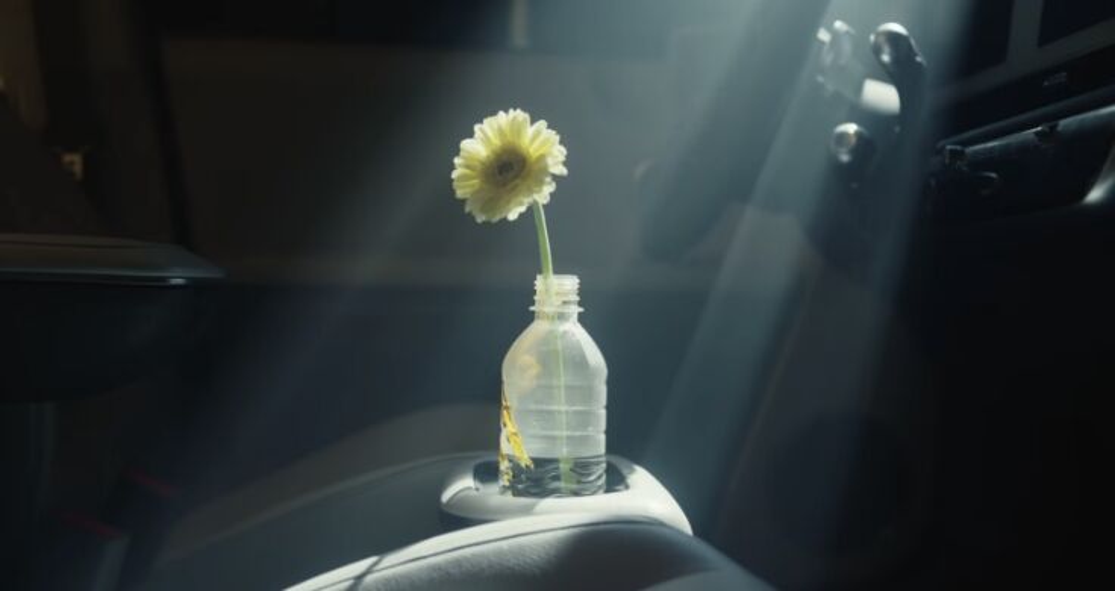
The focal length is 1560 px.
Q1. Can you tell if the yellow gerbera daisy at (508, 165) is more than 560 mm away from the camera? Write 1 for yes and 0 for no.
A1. 1

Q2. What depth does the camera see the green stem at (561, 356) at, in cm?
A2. 99.7 cm.

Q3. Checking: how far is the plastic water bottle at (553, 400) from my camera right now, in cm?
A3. 100.0 cm.

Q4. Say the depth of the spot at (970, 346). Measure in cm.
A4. 117.0 cm.

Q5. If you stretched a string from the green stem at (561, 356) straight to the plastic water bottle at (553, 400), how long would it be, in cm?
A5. 2.9 cm.

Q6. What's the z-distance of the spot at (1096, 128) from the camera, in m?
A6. 0.961 m.

